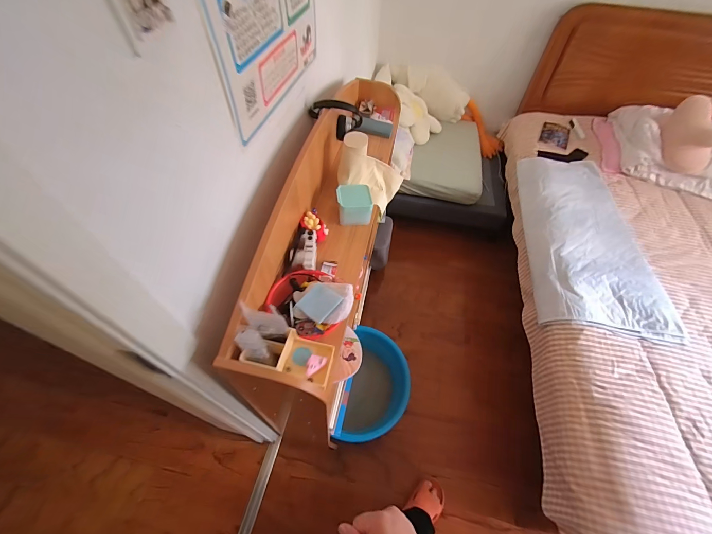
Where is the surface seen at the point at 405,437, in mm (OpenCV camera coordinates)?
(216, 741, 1322)

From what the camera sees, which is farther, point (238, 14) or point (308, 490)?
point (308, 490)

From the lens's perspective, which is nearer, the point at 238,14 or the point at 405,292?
the point at 238,14

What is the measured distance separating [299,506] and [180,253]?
1154mm

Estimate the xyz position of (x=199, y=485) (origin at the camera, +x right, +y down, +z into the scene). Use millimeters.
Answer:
(-599, 838, 1164)

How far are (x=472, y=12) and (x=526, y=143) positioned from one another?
86.5 cm

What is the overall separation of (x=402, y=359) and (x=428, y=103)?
65.28 inches

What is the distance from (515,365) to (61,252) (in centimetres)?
180.2

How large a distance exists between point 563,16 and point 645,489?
6.832 feet

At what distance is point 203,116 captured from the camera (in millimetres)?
475

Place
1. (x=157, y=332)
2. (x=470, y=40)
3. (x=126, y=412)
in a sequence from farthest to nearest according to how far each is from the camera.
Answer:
1. (x=470, y=40)
2. (x=126, y=412)
3. (x=157, y=332)

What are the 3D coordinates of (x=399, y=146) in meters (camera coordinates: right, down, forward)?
(0.255, -0.699, 1.757)

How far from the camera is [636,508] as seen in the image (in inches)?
29.90

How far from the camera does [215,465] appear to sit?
3.885 ft

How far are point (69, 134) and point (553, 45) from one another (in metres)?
2.22

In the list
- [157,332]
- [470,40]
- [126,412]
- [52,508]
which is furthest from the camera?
[470,40]

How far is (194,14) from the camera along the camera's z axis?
0.42 metres

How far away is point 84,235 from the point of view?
335mm

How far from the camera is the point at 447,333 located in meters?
1.62

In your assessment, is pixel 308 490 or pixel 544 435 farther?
pixel 308 490

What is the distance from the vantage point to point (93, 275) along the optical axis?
0.36 metres

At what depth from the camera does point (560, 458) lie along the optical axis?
90.7 centimetres

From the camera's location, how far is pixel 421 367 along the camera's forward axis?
58.63 inches
